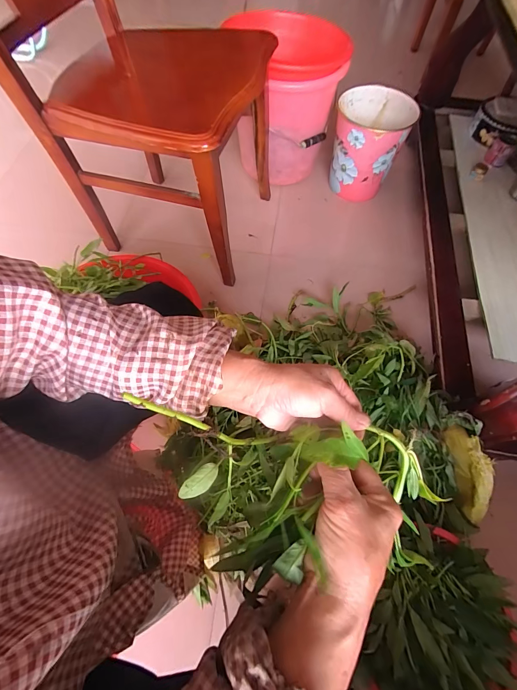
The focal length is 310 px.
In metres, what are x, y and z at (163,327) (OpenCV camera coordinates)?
(-0.083, -0.015, 0.273)

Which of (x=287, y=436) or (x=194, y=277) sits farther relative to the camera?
(x=194, y=277)

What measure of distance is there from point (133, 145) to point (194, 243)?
0.379 meters

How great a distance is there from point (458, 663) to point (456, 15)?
1.809 meters

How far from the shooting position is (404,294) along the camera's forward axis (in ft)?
2.929

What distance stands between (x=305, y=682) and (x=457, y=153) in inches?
52.10

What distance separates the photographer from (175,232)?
0.943 m

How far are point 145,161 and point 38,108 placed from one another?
507 mm

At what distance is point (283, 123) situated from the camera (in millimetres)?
897

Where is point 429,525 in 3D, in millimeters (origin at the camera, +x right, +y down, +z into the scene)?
(310, 327, 566)

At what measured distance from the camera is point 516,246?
0.864 meters

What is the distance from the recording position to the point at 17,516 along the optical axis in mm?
213

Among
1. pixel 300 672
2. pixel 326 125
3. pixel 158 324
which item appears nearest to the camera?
pixel 300 672

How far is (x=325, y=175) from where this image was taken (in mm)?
1063

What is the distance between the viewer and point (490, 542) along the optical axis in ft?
3.294

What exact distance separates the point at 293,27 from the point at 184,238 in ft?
2.259

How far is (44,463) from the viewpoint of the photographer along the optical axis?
12.04 inches

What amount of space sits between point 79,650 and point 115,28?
112.6cm

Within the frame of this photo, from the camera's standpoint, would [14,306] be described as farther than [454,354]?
No

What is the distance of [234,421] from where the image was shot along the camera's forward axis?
61.2 centimetres

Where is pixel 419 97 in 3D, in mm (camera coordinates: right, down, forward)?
(573, -883, 1114)

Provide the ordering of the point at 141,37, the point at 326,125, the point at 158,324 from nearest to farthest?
the point at 158,324 → the point at 141,37 → the point at 326,125

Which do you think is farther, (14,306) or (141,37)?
(141,37)
